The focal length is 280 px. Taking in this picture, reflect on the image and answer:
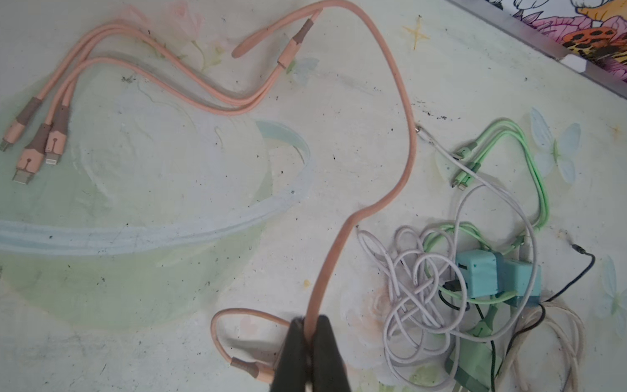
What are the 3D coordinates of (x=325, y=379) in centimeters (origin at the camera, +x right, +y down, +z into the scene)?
(0.3, 4.2, 7.2)

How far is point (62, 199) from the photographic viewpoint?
197 mm

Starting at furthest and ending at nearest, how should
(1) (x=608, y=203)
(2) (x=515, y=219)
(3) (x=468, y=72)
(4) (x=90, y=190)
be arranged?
(1) (x=608, y=203)
(2) (x=515, y=219)
(3) (x=468, y=72)
(4) (x=90, y=190)

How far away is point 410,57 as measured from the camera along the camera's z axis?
0.293 metres

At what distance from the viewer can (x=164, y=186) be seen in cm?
21.9

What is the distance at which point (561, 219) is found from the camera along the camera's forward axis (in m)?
0.383

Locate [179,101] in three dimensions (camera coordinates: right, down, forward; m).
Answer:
(-0.108, -0.072, 0.219)

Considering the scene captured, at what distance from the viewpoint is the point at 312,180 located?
26.0 centimetres

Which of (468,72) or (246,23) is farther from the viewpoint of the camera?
(468,72)

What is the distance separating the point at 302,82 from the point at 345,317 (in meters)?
0.212

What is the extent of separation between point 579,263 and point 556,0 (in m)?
0.325

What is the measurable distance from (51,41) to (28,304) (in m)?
0.172

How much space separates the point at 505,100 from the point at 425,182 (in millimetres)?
157

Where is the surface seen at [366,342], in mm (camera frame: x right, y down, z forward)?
(51, 133, 285)

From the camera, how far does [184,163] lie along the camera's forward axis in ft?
0.730

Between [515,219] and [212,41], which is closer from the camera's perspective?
[212,41]

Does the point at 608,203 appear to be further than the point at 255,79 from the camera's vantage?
Yes

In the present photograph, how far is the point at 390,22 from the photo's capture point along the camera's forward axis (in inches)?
11.15

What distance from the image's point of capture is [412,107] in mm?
296

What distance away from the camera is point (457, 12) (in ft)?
1.030

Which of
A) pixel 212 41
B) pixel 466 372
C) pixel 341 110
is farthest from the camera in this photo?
pixel 466 372

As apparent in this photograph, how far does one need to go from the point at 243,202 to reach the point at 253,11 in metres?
0.157

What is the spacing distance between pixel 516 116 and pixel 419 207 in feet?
0.604
